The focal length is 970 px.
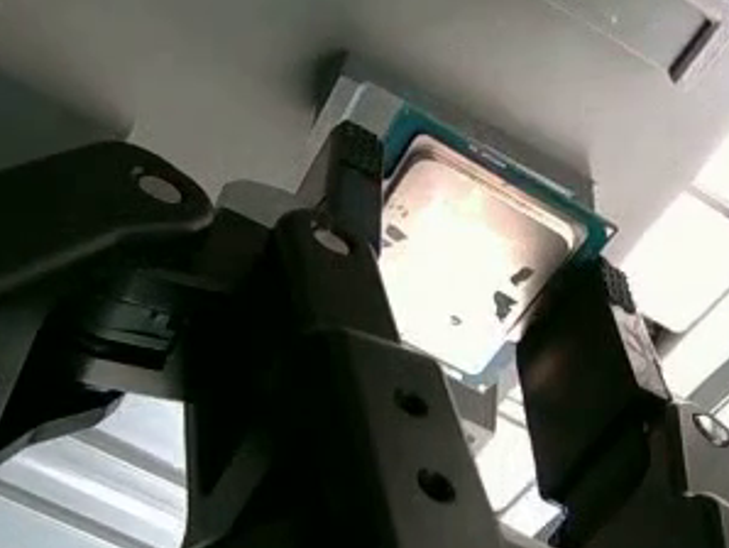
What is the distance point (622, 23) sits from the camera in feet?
0.576

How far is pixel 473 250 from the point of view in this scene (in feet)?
0.496

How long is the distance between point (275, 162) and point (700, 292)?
0.104 m

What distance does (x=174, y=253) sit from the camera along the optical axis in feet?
0.360

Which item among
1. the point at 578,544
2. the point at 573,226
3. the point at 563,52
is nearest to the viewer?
the point at 578,544

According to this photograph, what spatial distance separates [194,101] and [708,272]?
0.122 meters

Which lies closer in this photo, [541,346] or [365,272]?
[365,272]

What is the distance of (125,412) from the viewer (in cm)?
27.3

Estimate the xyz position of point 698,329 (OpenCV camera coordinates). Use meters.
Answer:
(0.082, 0.014, 0.233)

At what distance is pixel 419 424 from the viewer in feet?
0.282

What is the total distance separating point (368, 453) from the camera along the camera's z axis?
80 mm

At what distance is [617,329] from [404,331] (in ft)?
0.118

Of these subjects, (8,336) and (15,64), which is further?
(15,64)

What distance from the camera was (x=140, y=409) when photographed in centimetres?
27.2

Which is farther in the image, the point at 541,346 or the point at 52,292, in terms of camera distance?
the point at 541,346

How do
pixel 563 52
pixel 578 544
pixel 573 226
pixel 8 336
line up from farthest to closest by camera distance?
pixel 563 52
pixel 573 226
pixel 578 544
pixel 8 336

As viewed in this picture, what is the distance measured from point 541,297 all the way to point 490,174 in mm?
23

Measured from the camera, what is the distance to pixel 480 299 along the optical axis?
0.156 meters

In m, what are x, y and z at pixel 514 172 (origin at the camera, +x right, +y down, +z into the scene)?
(0.023, -0.015, 0.147)

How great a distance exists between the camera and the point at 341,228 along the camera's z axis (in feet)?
0.388

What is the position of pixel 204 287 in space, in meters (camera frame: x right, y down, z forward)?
(-0.018, 0.002, 0.109)

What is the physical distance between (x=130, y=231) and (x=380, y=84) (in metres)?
0.099

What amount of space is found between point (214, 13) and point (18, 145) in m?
0.047
